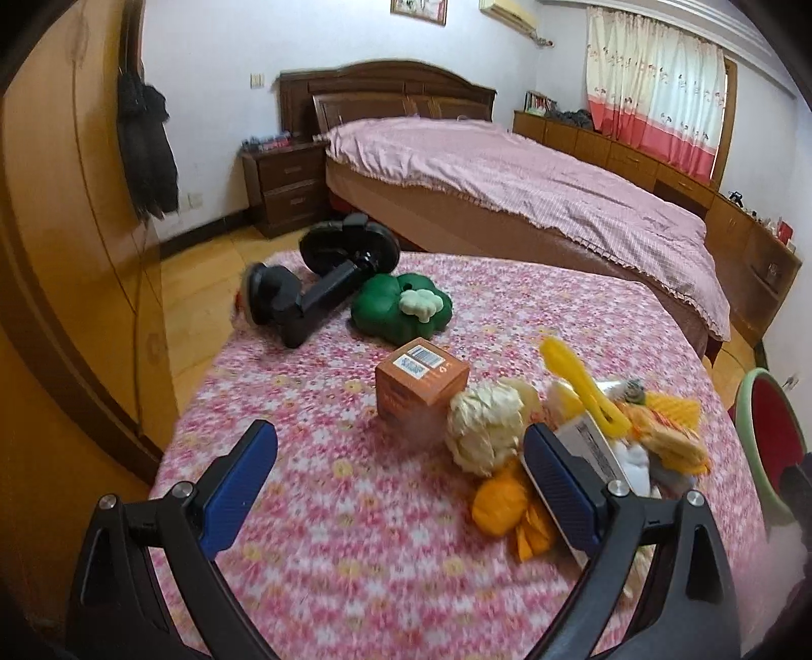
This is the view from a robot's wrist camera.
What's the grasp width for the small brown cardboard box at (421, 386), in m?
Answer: 0.059 m
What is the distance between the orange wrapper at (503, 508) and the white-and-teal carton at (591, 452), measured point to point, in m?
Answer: 0.059 m
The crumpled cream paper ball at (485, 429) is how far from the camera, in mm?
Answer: 163 mm
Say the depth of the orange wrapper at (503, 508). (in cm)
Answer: 14.9 cm
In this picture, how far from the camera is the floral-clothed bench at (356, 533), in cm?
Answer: 15.7 cm
